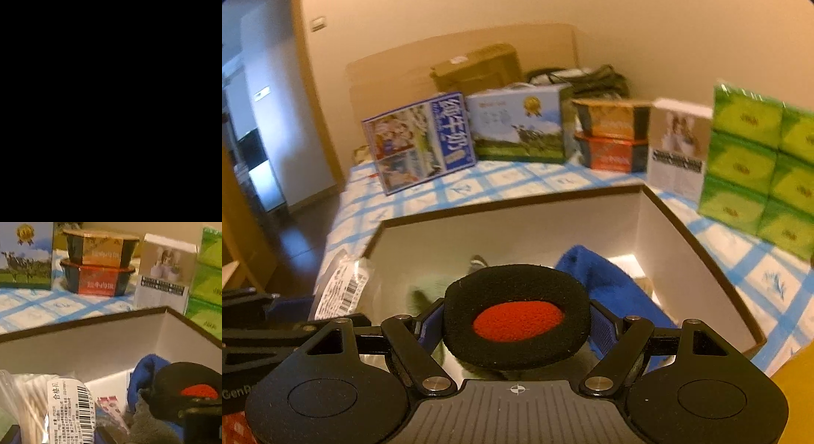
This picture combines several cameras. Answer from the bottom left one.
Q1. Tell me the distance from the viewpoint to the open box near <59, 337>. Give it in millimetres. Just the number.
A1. 353

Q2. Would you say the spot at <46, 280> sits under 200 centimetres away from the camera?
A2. Yes.

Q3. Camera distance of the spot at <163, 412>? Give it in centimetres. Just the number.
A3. 17.6

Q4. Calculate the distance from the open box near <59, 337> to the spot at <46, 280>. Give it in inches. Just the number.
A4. 17.1

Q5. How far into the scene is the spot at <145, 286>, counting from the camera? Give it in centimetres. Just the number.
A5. 69.2

